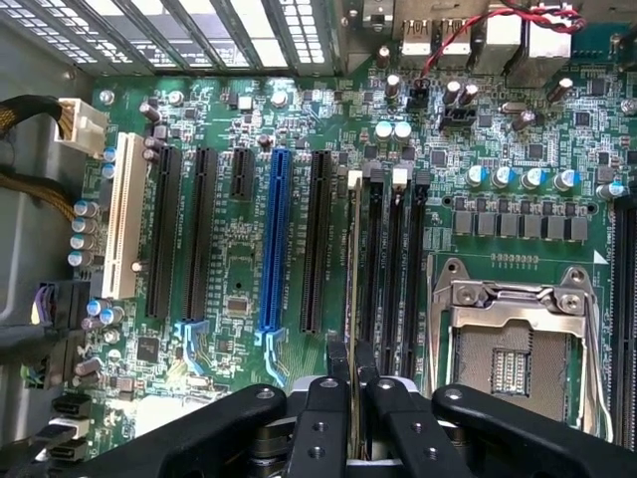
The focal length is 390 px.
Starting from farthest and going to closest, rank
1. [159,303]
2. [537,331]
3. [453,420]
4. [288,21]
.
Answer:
1. [159,303]
2. [537,331]
3. [288,21]
4. [453,420]

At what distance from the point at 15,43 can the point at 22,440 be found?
19.8 cm

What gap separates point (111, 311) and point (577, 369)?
22.9 cm

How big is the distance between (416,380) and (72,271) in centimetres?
19.3

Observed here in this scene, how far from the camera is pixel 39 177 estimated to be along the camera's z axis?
0.191 meters

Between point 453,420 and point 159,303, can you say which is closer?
point 453,420

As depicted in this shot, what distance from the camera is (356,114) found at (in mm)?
201

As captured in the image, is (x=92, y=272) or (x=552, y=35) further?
(x=92, y=272)

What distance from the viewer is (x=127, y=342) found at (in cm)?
20.9

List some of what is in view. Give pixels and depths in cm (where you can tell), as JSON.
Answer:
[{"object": "ram", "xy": [353, 280]}, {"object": "open socket", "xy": [518, 340], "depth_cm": 18.1}]

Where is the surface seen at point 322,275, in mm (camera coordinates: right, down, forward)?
(3, 16, 195)

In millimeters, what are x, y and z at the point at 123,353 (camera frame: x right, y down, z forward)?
(-104, 59, 209)

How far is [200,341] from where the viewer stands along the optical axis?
20.4 centimetres

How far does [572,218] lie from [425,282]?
0.239 ft

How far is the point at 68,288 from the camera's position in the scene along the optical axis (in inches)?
7.82

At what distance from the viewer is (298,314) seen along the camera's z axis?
0.651 ft

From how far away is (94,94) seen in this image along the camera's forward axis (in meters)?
0.221

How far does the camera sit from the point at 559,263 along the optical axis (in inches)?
7.19
